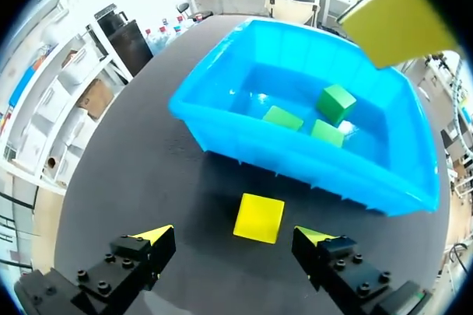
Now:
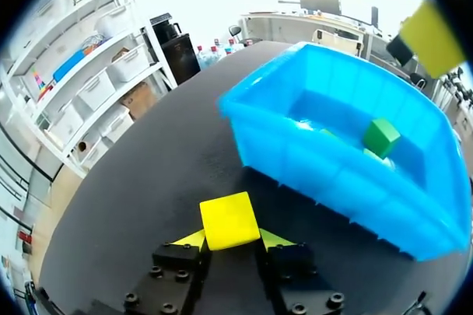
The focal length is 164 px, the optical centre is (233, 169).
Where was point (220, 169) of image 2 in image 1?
[185, 159]
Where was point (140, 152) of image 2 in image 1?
[109, 158]
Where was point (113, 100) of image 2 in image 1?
[70, 106]
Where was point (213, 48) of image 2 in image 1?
[162, 29]
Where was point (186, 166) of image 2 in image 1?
[154, 161]
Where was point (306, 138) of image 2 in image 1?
[253, 130]
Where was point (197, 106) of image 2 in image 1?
[153, 98]
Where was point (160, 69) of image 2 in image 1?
[111, 62]
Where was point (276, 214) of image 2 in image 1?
[242, 190]
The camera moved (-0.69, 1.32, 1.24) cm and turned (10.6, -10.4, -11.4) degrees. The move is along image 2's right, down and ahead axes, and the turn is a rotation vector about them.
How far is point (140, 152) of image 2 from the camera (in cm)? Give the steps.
Match in image 1: (109, 158)
Lens distortion: too large to triangulate
Depth by eye ≈ 19.5 cm
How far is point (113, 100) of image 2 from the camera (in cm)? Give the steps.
Match in image 1: (70, 106)
Lens distortion: too large to triangulate
Depth by eye ≈ 87.9 cm
